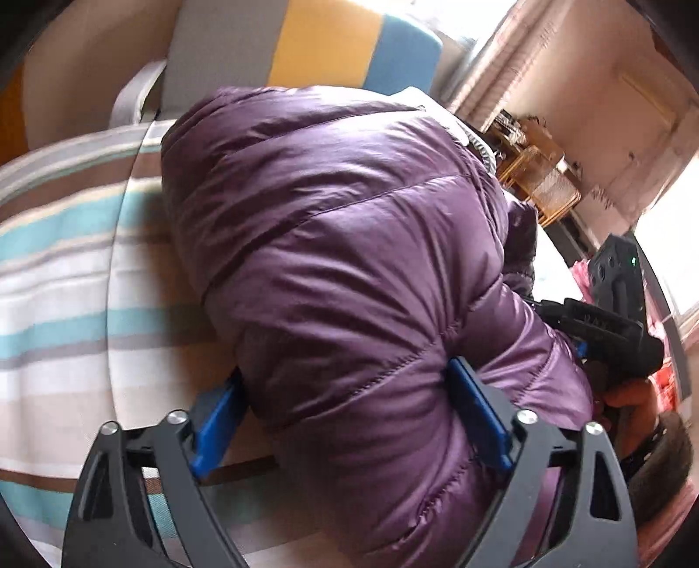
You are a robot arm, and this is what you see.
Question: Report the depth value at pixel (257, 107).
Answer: Close to 11.8 cm.

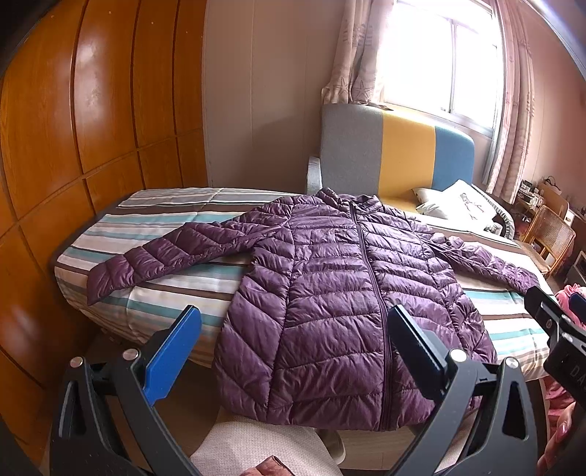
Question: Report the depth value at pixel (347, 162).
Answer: Close to 123.1 cm.

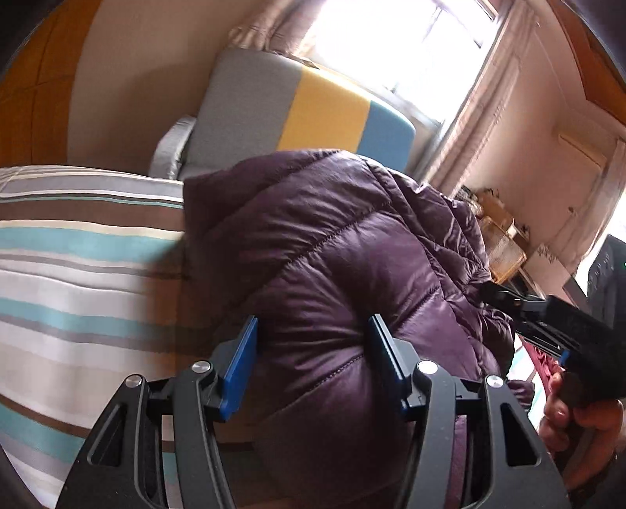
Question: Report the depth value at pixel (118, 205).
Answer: Close to 22.3 cm.

